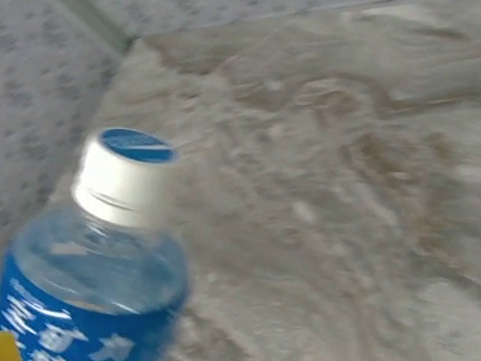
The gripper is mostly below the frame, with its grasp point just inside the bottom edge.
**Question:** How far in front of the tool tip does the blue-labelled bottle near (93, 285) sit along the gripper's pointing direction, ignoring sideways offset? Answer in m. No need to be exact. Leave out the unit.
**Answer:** 0.05

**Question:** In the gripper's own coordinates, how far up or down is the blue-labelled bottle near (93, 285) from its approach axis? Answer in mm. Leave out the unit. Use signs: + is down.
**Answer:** 25

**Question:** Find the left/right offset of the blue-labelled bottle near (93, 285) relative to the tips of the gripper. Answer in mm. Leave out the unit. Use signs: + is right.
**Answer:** -48

